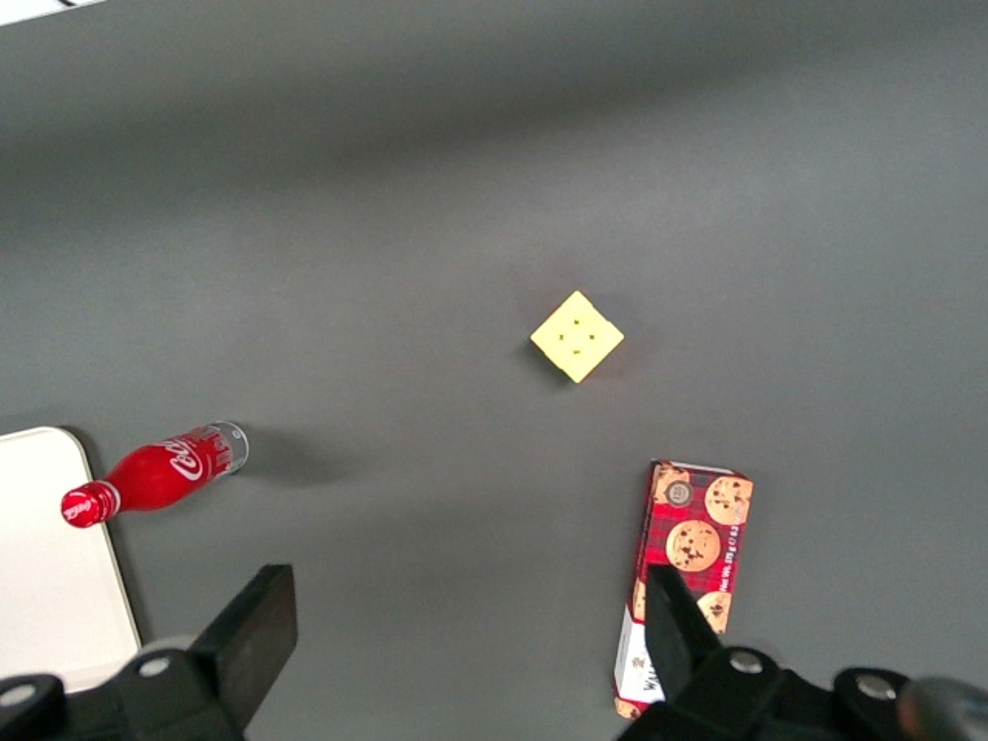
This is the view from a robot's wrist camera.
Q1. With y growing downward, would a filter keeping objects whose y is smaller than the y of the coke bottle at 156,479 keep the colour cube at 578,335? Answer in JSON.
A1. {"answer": "yes"}

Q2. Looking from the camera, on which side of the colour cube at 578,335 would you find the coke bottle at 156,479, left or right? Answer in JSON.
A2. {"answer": "left"}

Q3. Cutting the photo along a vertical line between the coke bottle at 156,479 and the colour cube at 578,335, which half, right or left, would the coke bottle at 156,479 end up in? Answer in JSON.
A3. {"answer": "left"}

